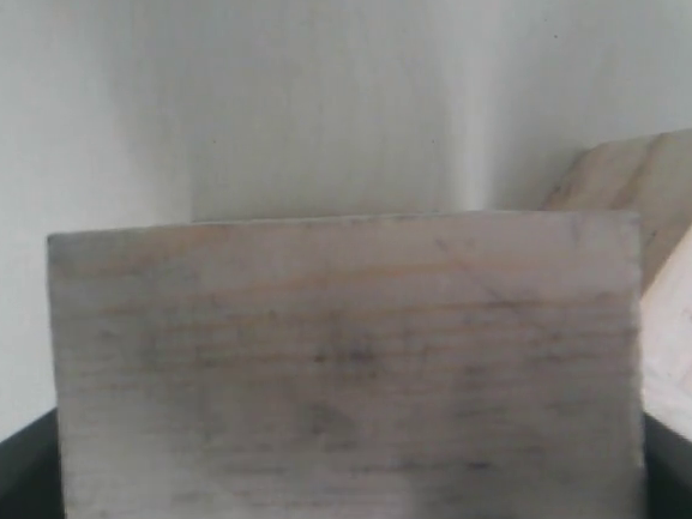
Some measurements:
1. How much distance lies between the surface at (37, 464) and the surface at (250, 164), point to point? Measure in centimeters. Round it.
10
2. does the surface at (37, 464) sit further than 4.3cm away from the lens
Yes
3. How far is the surface at (541, 197) to the surface at (438, 5)? Measure in centimeters. Round it.
6
